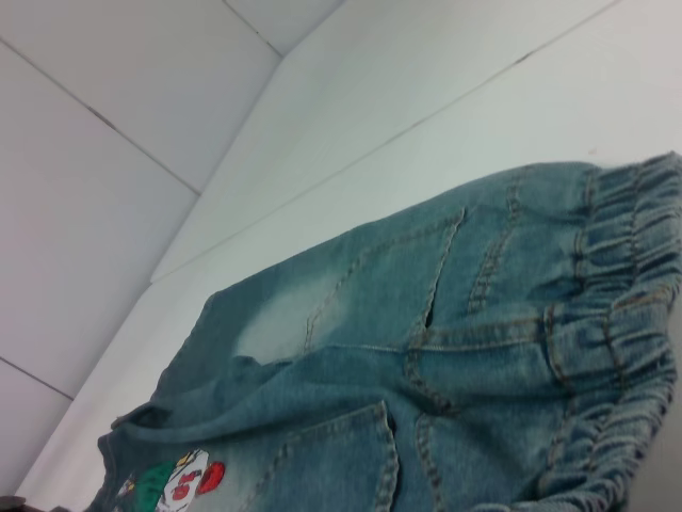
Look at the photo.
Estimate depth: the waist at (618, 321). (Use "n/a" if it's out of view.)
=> ~261 millimeters
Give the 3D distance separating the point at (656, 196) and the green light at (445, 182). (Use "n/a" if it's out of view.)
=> n/a
